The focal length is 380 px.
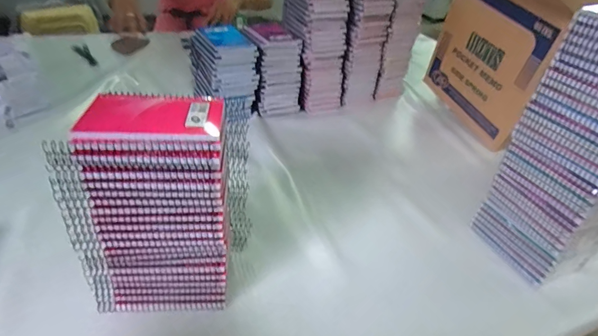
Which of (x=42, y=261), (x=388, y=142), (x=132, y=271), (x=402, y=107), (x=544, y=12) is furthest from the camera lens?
(x=402, y=107)

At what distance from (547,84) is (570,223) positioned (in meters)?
0.18

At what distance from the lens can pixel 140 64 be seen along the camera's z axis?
41.95 inches

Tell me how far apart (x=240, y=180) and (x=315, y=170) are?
277 mm

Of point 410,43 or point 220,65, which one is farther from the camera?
point 410,43

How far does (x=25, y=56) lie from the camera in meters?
0.74

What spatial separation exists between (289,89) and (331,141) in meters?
0.15

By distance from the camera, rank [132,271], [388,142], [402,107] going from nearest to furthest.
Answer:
[132,271], [388,142], [402,107]

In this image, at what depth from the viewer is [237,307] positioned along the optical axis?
0.46m

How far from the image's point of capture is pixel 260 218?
0.59 metres

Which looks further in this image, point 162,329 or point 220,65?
point 220,65

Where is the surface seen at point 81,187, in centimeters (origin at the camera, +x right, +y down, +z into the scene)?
(-20.7, 1.9, 35.7)

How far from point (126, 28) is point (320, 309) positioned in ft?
3.46

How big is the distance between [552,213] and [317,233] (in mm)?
324

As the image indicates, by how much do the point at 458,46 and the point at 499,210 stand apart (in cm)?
43.4

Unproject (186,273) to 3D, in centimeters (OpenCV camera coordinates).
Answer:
(-13.1, 12.4, 43.7)

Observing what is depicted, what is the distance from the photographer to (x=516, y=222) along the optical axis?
1.802ft

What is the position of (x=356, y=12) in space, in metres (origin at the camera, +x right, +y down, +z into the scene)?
(0.120, -0.325, 0.788)

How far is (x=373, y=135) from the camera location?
2.875ft

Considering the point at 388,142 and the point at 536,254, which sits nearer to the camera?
the point at 536,254

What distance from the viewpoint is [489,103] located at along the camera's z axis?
800 mm

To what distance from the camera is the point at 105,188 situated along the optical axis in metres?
0.36

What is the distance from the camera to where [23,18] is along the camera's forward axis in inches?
64.41
